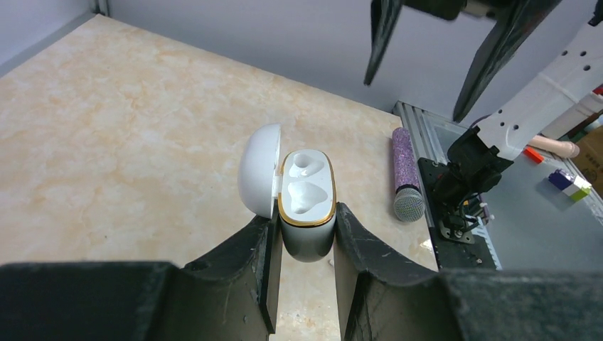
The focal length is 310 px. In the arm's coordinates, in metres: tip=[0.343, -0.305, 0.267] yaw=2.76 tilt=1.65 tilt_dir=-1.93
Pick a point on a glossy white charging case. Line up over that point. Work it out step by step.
Glossy white charging case: at (298, 182)
Where the gripper would land: (306, 210)
Offset right in the image ≈ -0.011 m
Offset up in the image ≈ -0.010 m (as if seen from straight overhead; perspective puts the point's pixel above the landing spot)
Image right, in the arm's axes = (cos(yaw), sin(yaw)) = (cos(2.76), sin(2.76)) = (-0.928, 0.372)
Image up, in the arm's axes = (-sin(yaw), cos(yaw)) = (-0.372, -0.928)
Move = offset right · image right + offset up · image up = -0.011 · (-0.928, 0.372) + (-0.010) · (-0.372, -0.928) = (0.014, 0.005) m
Goal = tip + move = (0.343, -0.305) + (0.014, 0.005) = (0.357, -0.300) m
Length of the move = √(0.014² + 0.005²) = 0.015 m
Lined up already (within 0.02 m)? 0.015 < 0.02, so yes
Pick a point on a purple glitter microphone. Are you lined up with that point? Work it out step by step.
Purple glitter microphone: at (409, 204)
Where the gripper would land: (306, 210)
Offset right in the image ≈ 0.233 m
Offset up in the image ≈ 0.223 m
Image right, in the arm's axes = (cos(yaw), sin(yaw)) = (cos(2.76), sin(2.76)) = (-0.928, 0.372)
Image up, in the arm's axes = (-sin(yaw), cos(yaw)) = (-0.372, -0.928)
Move = offset right · image right + offset up · image up = 0.233 · (-0.928, 0.372) + 0.223 · (-0.372, -0.928) = (-0.299, -0.120) m
Goal = tip + move = (0.343, -0.305) + (-0.299, -0.120) = (0.044, -0.425) m
Length of the move = √((-0.299)² + (-0.120)²) = 0.322 m
Lined up (within 0.02 m)? 0.322 ≥ 0.02, so no
